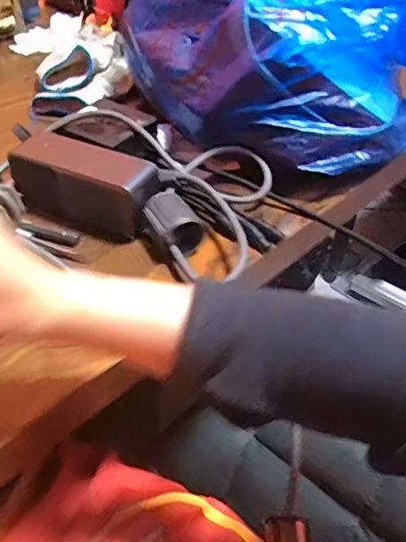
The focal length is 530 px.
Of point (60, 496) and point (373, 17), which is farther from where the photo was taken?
point (373, 17)

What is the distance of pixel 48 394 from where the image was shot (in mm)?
339

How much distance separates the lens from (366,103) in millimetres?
487

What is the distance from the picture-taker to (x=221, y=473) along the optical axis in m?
0.55

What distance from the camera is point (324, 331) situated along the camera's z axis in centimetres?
27.0

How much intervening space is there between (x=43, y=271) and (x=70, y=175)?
0.588ft

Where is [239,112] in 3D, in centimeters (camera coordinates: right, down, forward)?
(3.1, -13.8, 47.1)

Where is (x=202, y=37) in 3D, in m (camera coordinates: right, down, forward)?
(-0.002, -0.216, 0.499)

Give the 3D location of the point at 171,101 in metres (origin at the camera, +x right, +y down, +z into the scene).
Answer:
(-0.032, -0.165, 0.522)

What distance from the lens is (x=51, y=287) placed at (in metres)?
0.27

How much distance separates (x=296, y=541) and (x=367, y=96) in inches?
14.66

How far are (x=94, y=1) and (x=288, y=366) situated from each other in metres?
0.76

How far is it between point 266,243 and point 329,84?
150mm

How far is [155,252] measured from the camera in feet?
1.45

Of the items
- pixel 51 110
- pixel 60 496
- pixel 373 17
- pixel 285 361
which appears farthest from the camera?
pixel 51 110

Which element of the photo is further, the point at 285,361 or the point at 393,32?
the point at 393,32

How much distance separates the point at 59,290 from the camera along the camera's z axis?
0.27 meters

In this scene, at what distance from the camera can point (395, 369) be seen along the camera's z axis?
0.26 metres

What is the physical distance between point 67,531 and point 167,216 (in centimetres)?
25.1

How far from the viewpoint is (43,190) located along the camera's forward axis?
46.7cm

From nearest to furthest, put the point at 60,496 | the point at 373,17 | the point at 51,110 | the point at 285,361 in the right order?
1. the point at 285,361
2. the point at 60,496
3. the point at 373,17
4. the point at 51,110

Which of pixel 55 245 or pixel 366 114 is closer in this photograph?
pixel 55 245

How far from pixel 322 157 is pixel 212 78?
0.395ft
